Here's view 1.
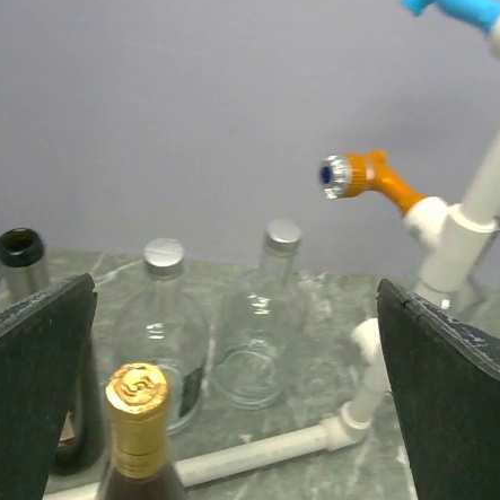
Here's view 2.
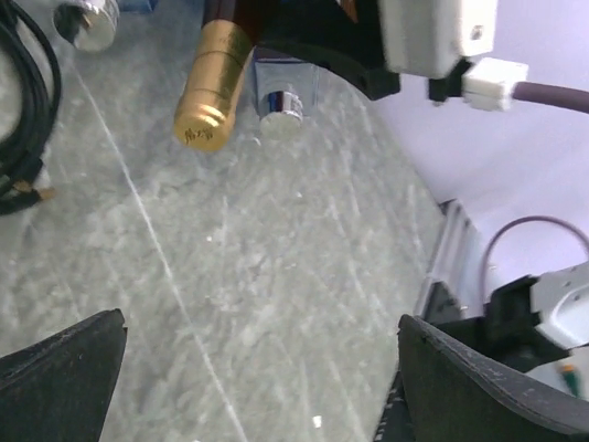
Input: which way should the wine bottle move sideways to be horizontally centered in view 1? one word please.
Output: Right.
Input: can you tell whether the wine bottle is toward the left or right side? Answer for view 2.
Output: Left.
